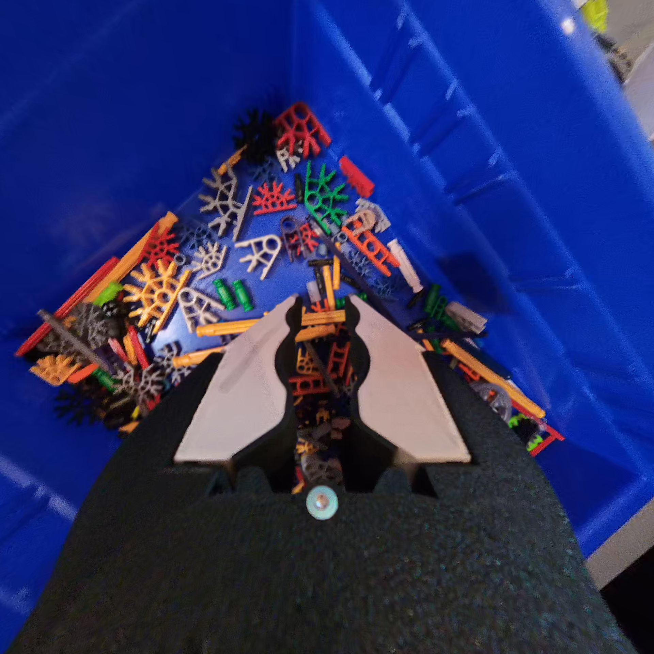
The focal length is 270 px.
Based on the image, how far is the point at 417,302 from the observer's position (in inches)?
6.42

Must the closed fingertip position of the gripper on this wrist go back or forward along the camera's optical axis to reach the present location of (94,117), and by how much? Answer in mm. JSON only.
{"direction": "back", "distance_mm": 72}

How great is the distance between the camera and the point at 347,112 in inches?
4.61

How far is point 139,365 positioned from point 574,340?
0.21 meters

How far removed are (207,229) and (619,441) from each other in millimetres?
239

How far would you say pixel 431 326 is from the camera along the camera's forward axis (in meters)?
0.16

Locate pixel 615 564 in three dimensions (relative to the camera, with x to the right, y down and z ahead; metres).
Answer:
(0.232, 0.191, 0.221)

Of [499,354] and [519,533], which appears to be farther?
[499,354]

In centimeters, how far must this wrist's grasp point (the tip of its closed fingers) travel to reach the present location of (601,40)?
21.1

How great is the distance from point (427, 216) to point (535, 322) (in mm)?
69

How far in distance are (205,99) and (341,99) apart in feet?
0.18

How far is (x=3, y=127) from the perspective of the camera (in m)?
0.07

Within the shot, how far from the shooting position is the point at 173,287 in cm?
14.5

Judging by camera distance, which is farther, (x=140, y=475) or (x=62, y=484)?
(x=62, y=484)

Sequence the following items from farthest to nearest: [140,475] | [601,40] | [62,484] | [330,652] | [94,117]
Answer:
1. [601,40]
2. [62,484]
3. [94,117]
4. [140,475]
5. [330,652]

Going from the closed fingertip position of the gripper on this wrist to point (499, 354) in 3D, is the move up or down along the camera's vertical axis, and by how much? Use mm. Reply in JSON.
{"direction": "down", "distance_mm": 32}

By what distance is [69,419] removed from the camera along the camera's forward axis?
128mm

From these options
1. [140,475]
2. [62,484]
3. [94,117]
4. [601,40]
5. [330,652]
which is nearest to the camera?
[330,652]

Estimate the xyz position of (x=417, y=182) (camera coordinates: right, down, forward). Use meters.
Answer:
(0.039, -0.062, 0.117)

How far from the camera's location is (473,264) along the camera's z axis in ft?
0.42

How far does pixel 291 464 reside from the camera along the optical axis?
0.16 m

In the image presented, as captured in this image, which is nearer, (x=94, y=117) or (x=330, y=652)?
(x=330, y=652)

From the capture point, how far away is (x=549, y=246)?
9.3 centimetres

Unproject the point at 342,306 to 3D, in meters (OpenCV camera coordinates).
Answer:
(0.009, -0.011, 0.155)

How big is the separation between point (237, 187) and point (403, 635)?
166 mm

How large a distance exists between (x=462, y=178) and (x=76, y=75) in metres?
0.12

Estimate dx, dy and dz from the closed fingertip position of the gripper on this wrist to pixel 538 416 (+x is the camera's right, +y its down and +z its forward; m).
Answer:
(0.133, 0.072, 0.021)
